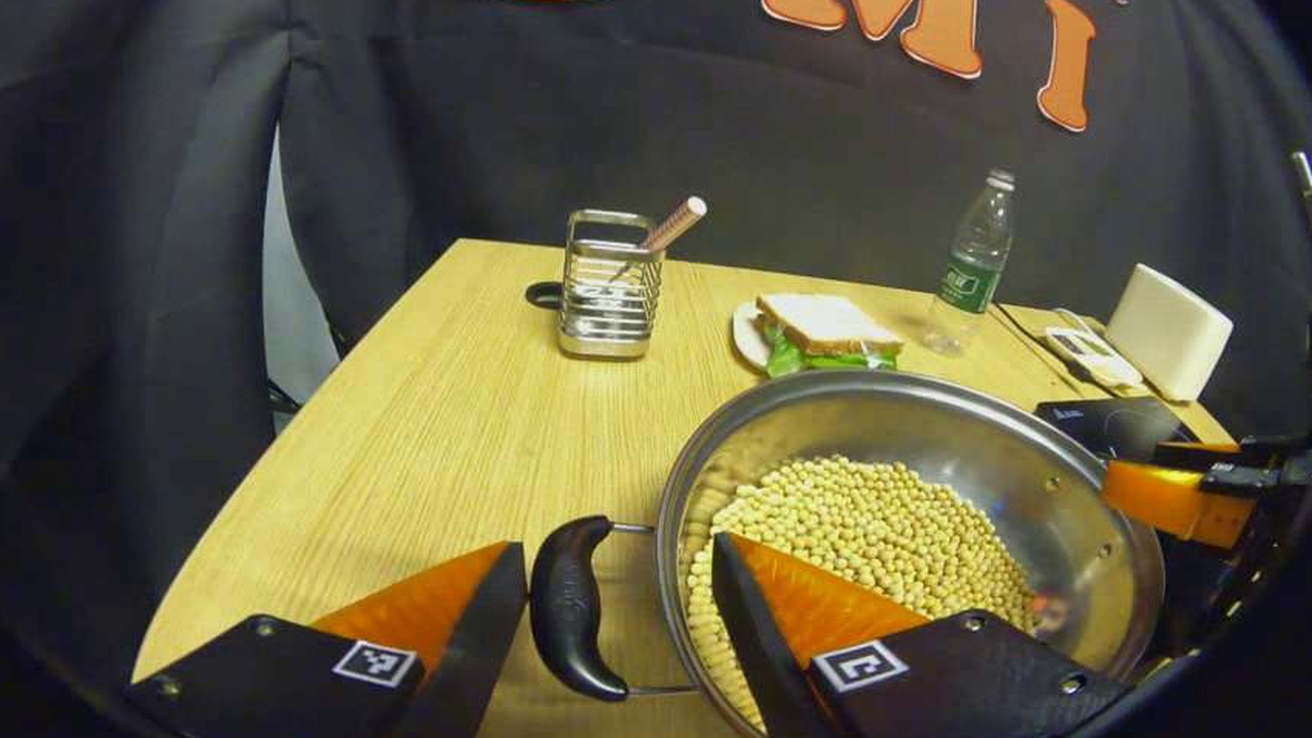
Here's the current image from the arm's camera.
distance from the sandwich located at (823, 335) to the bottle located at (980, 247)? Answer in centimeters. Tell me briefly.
As the crow flies, the sandwich located at (823, 335) to the bottle located at (980, 247) is 22.1cm.
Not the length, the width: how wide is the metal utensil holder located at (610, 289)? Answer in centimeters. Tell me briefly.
To grasp the metal utensil holder located at (610, 289), the gripper must open about 7.2cm.
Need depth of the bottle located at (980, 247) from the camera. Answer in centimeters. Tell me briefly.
From the lens, the bottle located at (980, 247) is about 38.6cm away.
